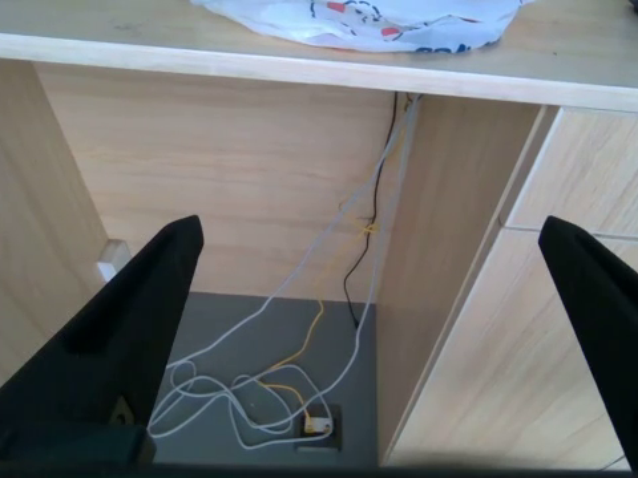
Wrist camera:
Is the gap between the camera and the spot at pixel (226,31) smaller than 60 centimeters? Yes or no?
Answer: Yes
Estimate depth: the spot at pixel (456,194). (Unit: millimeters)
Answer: 578 millimeters
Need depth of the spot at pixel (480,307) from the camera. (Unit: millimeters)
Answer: 502 millimeters
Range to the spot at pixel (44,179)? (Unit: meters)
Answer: 0.947 meters
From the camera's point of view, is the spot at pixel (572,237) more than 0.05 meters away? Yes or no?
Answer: Yes
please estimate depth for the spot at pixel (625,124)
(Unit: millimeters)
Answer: 320 millimeters
